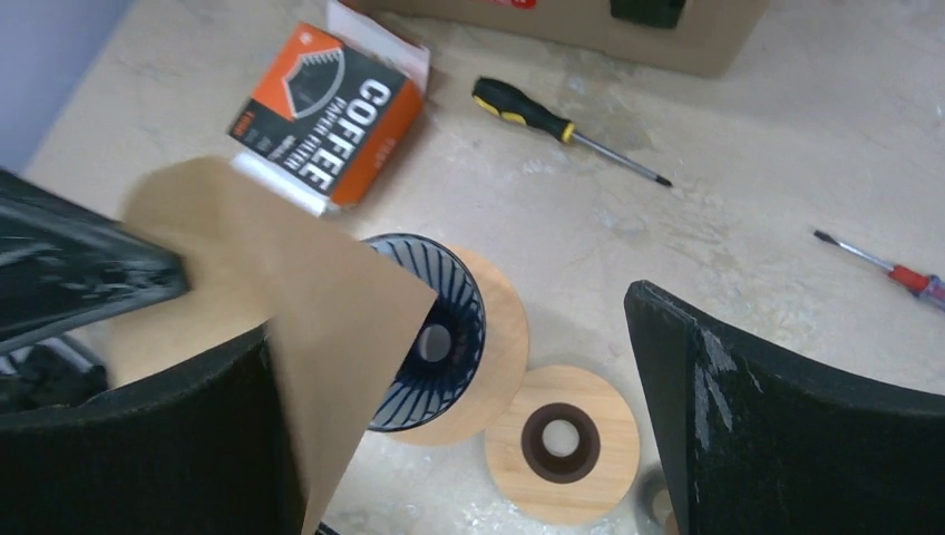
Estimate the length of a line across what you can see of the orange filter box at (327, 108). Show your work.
Real size ≈ 13.9 cm
Endpoints: (269, 70), (390, 151)
Size in the image = √((390 - 269)² + (151 - 70)²) = 146 px
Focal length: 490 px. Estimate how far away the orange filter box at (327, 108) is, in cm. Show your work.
Distance = focal length · real size / size in the image = 490 · 13.9 / 146 = 46.7 cm
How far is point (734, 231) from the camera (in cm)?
40.9
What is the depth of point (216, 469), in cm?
7.9
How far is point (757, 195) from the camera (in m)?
0.41
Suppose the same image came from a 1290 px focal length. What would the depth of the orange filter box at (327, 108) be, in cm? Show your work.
Distance = focal length · real size / size in the image = 1290 · 13.9 / 146 = 122.8 cm
